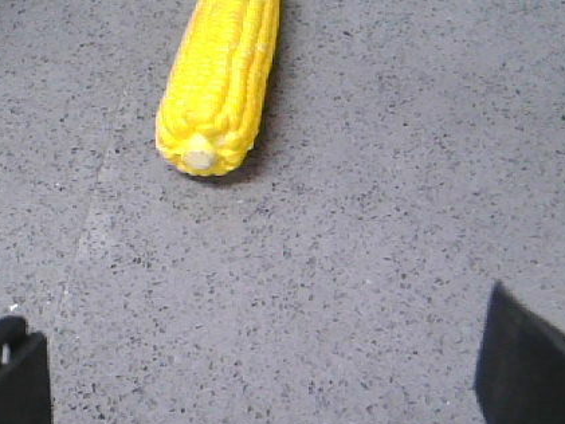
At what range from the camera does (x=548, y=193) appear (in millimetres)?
330

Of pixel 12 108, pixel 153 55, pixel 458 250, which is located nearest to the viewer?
pixel 458 250

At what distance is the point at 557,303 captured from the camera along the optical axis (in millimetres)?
298

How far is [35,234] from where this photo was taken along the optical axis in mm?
308

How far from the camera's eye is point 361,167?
0.335 m

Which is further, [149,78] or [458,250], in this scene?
[149,78]

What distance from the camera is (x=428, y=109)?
358mm

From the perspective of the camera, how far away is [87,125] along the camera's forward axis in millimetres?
346

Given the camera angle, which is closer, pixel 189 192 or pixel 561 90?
pixel 189 192

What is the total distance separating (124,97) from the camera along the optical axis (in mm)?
357

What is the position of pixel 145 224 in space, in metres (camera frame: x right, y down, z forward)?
(-0.065, 0.006, 0.313)

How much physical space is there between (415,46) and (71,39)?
20.1 centimetres

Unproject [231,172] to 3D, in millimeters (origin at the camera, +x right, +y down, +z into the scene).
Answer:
(-26, -20, 332)

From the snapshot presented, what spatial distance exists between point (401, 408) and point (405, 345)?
2.6 centimetres

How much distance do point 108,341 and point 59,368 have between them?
0.071 ft

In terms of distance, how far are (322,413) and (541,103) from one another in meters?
0.207

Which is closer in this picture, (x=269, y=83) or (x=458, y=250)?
(x=458, y=250)

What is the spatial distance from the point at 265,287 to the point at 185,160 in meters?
0.068

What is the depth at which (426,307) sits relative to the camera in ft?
0.967

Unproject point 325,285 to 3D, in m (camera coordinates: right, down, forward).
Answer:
(0.019, 0.033, 0.299)

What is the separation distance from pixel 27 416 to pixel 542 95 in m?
0.330

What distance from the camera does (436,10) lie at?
402mm

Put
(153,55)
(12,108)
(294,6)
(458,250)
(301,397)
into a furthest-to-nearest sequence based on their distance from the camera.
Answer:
(294,6) → (153,55) → (12,108) → (458,250) → (301,397)
